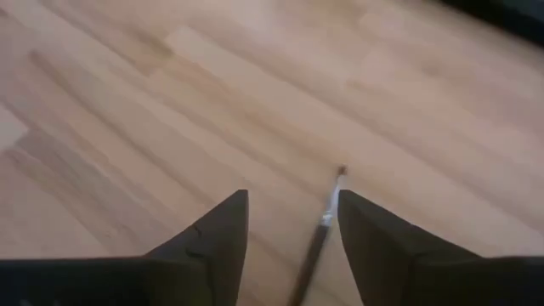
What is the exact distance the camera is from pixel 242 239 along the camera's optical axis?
0.089m

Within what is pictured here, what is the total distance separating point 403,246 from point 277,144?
0.108 meters

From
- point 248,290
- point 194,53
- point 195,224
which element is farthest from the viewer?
point 194,53

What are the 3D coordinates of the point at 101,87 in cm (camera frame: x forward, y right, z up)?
(17.8, -10.9, 4.3)

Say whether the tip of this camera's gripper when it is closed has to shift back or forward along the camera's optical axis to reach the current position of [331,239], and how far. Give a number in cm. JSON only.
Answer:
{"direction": "forward", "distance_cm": 3.7}

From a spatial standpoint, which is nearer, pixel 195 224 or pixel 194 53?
pixel 195 224

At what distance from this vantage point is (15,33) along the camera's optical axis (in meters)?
0.193

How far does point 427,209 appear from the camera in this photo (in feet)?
0.502

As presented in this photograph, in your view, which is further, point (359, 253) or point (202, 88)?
point (202, 88)

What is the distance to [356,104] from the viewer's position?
177mm

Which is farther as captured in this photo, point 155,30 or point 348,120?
point 155,30

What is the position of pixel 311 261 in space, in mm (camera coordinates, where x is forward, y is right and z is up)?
(142, 22, -55)

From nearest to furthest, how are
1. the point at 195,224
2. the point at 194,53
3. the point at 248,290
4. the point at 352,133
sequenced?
the point at 195,224 < the point at 248,290 < the point at 352,133 < the point at 194,53

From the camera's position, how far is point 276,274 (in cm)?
13.9

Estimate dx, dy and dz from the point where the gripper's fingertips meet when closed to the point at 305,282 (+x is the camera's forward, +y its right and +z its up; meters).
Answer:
(0.029, 0.007, -0.045)

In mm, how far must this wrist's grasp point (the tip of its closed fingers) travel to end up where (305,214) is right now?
45

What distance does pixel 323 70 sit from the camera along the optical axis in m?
0.187

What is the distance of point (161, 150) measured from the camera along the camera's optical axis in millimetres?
163

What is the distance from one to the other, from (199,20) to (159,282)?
20.5 centimetres

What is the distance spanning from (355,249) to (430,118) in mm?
125

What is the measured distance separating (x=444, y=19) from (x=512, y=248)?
0.540 ft

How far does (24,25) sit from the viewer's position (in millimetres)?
196

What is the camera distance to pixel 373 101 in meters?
0.179

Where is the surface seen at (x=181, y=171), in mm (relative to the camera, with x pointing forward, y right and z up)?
(158, -51, -10)

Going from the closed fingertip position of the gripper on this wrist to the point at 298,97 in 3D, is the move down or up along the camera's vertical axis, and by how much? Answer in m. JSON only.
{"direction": "up", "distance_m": 0.056}

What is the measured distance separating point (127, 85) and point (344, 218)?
0.159 m

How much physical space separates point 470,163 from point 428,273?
0.140m
